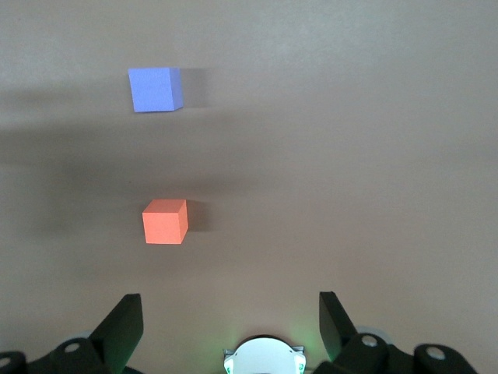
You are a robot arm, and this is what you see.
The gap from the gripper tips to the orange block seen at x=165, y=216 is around 0.37 m.
